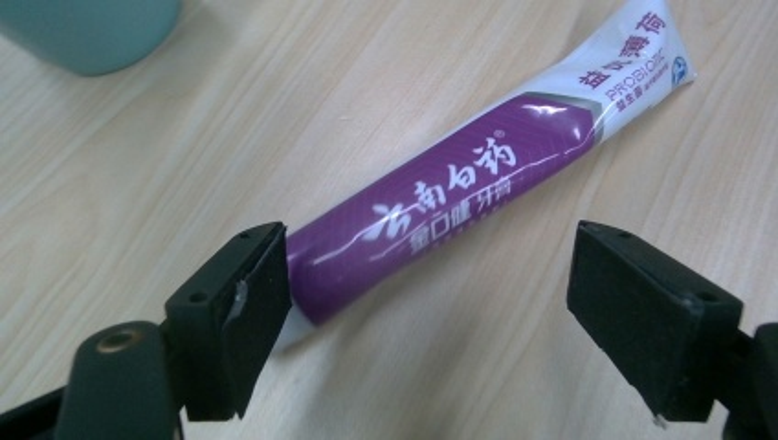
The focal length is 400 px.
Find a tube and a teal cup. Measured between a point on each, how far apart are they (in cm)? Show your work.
Tube: pixel (573, 105), depth ≈ 13.4 cm
Teal cup: pixel (90, 35), depth ≈ 15.0 cm
Difference in the image plane ≈ 17.8 cm
Depth difference = 15.0 − 13.4 = 1.6 cm
Distance = √(difference in the image plane² + depth difference²) = √(17.8² + 1.6²) = 17.9 cm
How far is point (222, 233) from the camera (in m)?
0.148
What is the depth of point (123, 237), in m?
0.147
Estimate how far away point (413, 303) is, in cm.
14.0
